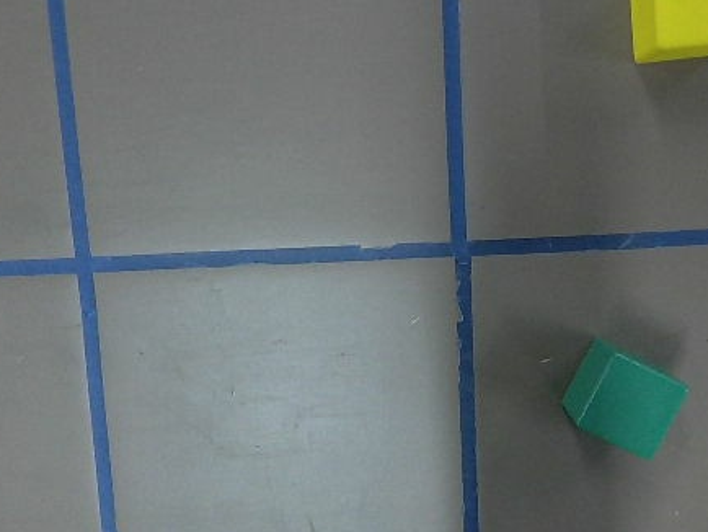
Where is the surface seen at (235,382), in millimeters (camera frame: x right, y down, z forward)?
(-77, 76, 502)

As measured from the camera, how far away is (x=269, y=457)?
50.7 centimetres

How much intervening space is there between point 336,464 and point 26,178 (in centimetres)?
26.8

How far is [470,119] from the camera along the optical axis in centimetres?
46.5

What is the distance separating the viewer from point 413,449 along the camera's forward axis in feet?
1.631

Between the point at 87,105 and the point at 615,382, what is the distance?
1.176 ft

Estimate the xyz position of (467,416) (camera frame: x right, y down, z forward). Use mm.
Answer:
(74, 98, 491)

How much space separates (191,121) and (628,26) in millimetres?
270

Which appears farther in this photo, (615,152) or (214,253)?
(214,253)

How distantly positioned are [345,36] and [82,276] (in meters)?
0.225

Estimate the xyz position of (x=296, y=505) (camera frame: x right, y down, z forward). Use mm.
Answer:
(-38, 160, 509)

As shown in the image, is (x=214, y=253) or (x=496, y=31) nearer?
(x=496, y=31)

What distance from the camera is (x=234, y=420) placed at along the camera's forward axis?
0.506 metres

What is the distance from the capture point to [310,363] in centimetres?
49.6

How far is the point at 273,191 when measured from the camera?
482mm

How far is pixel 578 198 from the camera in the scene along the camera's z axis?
0.466 m

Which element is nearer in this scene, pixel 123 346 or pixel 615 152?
pixel 615 152

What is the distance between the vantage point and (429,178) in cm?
47.2

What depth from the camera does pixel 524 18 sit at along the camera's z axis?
45.3 cm

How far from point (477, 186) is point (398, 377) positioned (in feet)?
0.433

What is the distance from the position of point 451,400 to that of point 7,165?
0.317m
